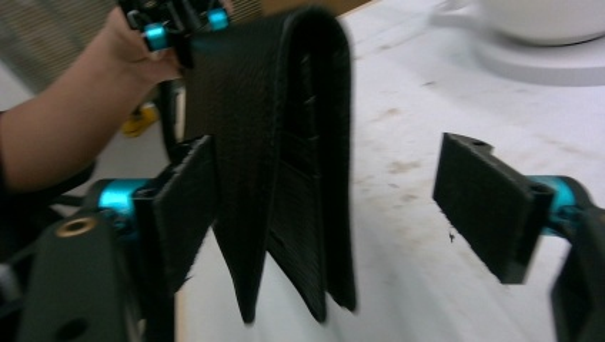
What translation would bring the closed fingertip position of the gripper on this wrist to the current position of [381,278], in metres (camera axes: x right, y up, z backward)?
(0.034, -0.052, -0.056)

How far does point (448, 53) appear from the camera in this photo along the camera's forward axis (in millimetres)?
325

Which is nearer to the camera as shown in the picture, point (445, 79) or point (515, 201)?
point (515, 201)

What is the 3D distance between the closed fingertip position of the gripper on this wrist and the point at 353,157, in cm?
14.4

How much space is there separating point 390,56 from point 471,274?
0.926 feet

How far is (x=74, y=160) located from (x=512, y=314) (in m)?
0.47

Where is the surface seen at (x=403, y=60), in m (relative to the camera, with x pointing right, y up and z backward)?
(0.113, 0.123, -0.346)

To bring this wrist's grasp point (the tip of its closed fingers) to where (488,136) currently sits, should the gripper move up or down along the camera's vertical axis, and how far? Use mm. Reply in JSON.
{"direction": "up", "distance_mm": 31}

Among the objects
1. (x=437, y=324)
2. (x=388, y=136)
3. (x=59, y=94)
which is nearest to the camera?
(x=437, y=324)

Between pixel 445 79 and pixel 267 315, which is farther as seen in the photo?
pixel 445 79

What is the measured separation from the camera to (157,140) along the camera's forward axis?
79.57 inches

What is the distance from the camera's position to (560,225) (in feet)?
0.23

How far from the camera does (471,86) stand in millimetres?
270

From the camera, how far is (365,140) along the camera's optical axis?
0.858ft

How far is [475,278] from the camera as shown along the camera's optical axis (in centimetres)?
15.2

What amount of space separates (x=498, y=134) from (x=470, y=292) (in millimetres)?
123

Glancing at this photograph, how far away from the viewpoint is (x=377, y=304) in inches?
6.27

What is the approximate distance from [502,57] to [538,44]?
28 mm

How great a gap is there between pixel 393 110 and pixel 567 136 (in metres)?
0.13

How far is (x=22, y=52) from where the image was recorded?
85.87 inches

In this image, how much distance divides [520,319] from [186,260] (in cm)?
14.2

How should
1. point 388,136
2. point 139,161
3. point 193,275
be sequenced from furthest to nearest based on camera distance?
1. point 139,161
2. point 388,136
3. point 193,275

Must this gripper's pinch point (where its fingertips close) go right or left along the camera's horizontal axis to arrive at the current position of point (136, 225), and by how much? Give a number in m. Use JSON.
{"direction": "left", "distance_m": 0.046}

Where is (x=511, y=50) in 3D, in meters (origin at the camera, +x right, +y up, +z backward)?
(0.181, 0.104, -0.267)

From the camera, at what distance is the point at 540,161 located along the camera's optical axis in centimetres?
18.9

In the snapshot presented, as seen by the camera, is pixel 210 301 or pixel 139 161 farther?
pixel 139 161

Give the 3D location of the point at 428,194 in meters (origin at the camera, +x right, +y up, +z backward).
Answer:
(0.081, -0.015, -0.199)
